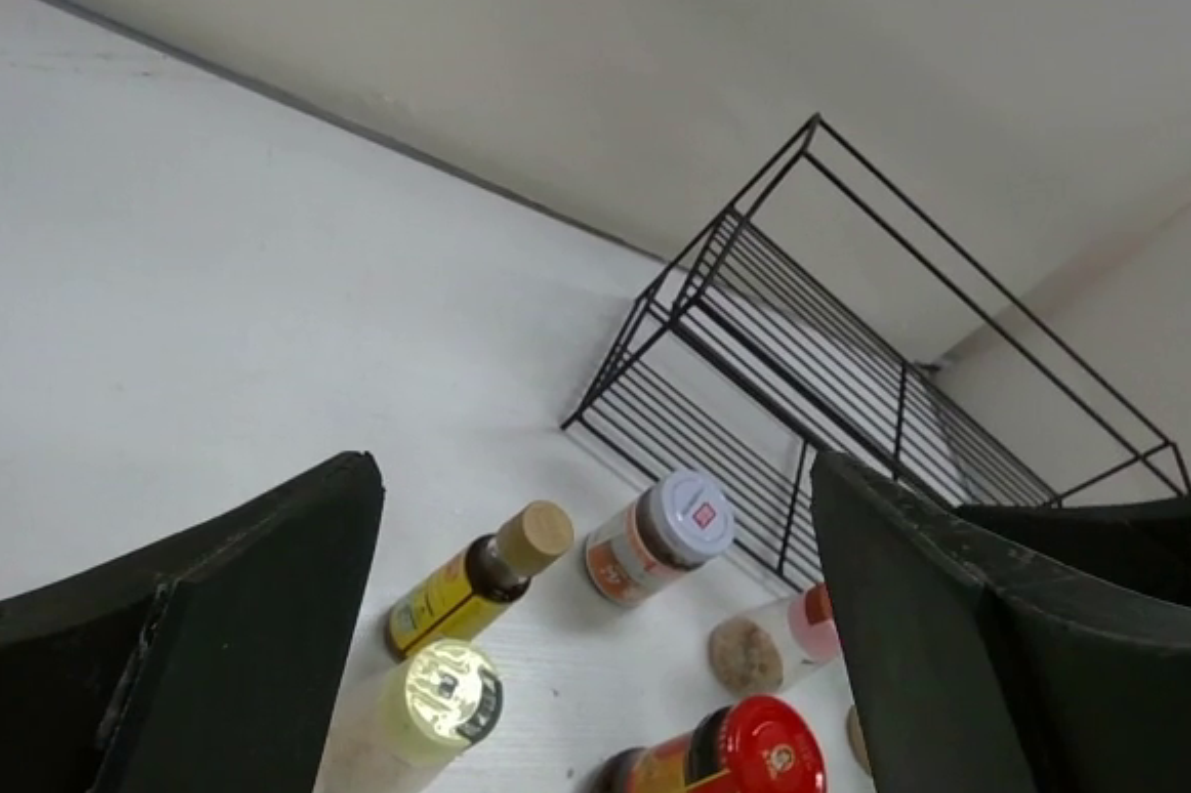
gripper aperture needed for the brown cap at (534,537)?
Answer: Approximately 3.4 centimeters.
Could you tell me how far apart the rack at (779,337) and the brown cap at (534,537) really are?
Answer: Approximately 58.1 centimeters.
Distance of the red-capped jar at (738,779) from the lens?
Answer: Approximately 38.3 centimeters.
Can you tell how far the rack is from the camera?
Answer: Approximately 88.9 centimeters.
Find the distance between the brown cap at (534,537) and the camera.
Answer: Approximately 36.1 centimeters.
